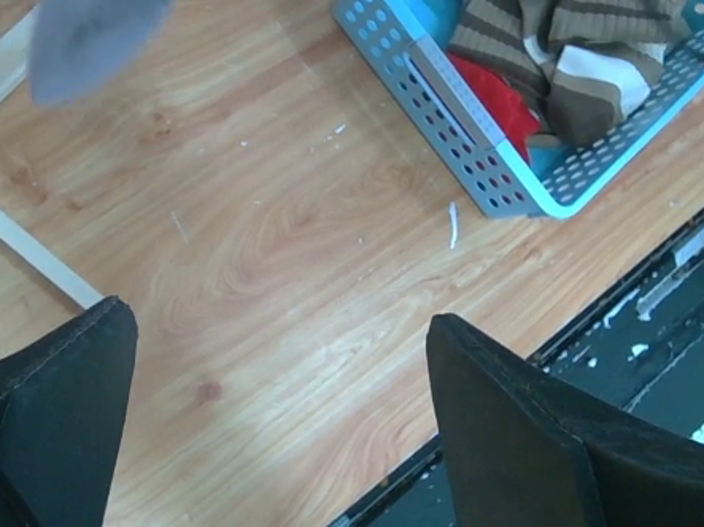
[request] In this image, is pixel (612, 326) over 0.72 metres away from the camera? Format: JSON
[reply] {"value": false}
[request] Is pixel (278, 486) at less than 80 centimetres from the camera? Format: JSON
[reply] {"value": true}
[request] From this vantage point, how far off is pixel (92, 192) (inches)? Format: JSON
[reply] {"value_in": 16.0}
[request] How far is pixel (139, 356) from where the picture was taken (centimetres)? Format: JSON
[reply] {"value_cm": 41.0}
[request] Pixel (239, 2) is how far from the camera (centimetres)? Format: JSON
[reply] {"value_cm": 45.5}
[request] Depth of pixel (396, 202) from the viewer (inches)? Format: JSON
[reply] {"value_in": 19.2}
